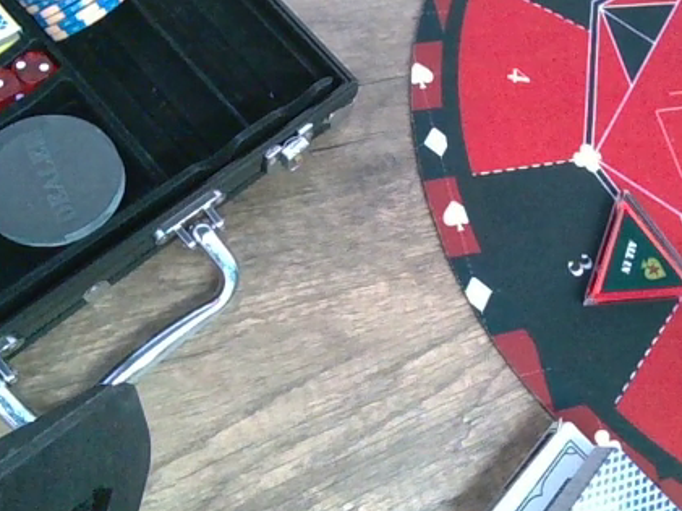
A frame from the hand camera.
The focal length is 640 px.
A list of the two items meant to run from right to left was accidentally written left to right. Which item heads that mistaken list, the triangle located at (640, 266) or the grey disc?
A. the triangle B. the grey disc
B
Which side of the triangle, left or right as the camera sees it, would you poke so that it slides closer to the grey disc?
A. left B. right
B
